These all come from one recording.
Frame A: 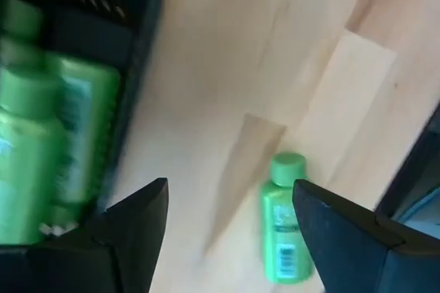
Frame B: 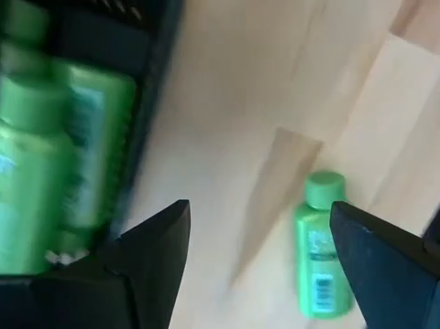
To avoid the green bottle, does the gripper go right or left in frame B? Right.
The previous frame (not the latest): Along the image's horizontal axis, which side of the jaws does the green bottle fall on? Left.
